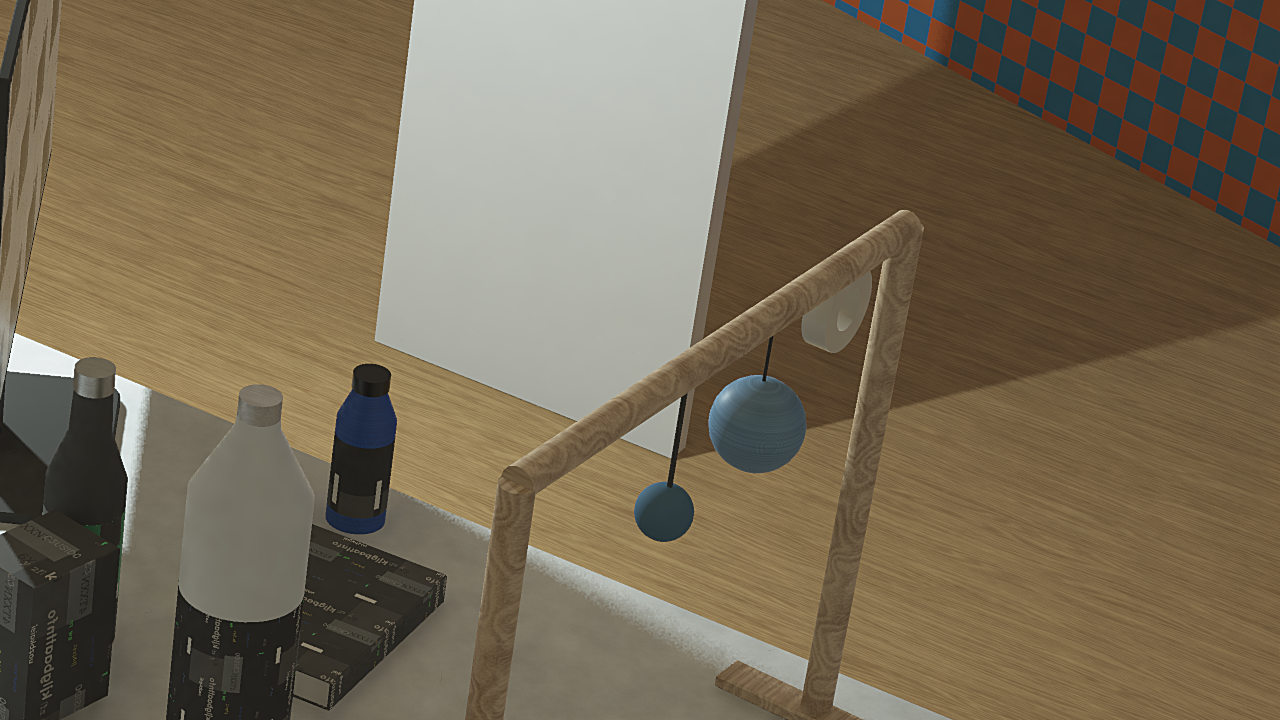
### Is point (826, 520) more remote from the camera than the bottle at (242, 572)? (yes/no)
Yes

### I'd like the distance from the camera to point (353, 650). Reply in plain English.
Point (353, 650) has a depth from the camera of 2.97 m.

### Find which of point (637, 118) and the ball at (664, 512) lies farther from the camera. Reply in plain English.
Between point (637, 118) and the ball at (664, 512), the one lying at greater depth is point (637, 118).

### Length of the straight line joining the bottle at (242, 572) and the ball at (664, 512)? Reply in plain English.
The real-world distance between the bottle at (242, 572) and the ball at (664, 512) is approximately 0.31 m.

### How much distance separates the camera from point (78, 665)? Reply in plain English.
In this image, the depth of point (78, 665) is roughly 2.88 m.

